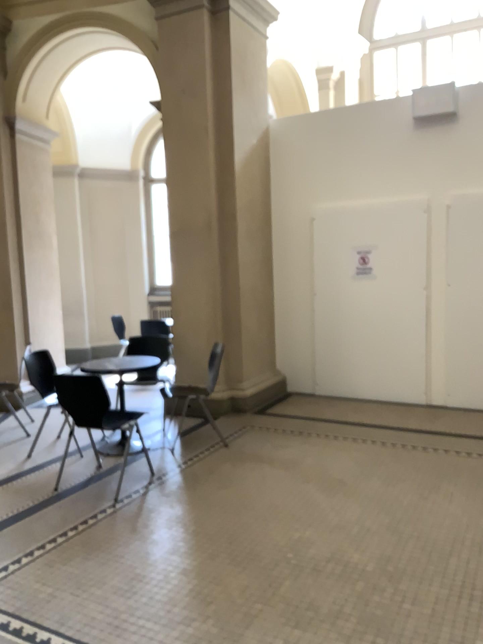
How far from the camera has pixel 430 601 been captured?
2354 millimetres

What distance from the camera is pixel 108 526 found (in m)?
3.16

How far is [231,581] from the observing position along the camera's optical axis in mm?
2553

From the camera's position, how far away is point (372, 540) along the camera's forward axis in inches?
113

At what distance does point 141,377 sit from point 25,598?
216cm

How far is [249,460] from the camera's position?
13.6 ft

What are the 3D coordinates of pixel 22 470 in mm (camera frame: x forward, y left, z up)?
(4109, 1660, -1135)

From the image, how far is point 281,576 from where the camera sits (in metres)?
2.58

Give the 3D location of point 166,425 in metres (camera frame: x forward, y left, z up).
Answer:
(4.52, 0.64, -0.87)

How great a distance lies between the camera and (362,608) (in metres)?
2.32

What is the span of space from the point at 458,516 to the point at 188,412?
254cm

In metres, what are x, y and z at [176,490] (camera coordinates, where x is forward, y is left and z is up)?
(3.63, 0.44, -1.14)

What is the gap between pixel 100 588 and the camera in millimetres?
2521

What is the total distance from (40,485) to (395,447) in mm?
2677

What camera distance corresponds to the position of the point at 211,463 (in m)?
4.11
